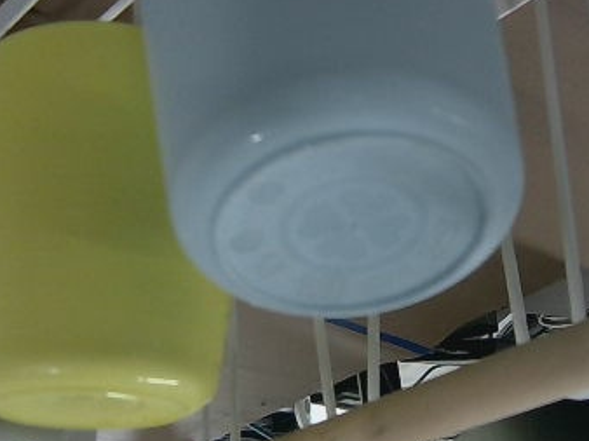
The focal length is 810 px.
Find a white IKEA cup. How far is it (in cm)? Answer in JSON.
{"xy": [340, 143], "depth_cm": 12.3}
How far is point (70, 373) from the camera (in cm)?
16.8
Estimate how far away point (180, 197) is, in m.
0.14
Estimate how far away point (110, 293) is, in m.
0.17
